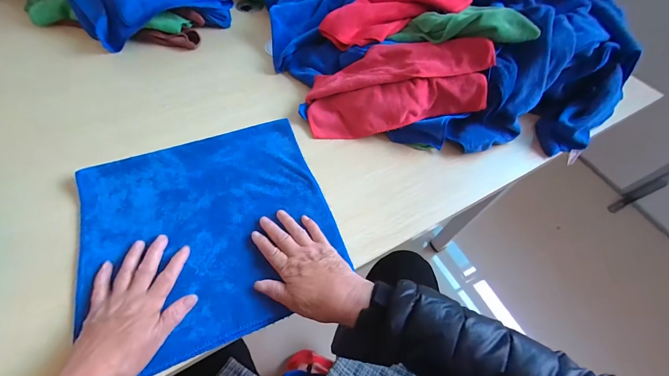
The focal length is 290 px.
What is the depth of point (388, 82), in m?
0.473
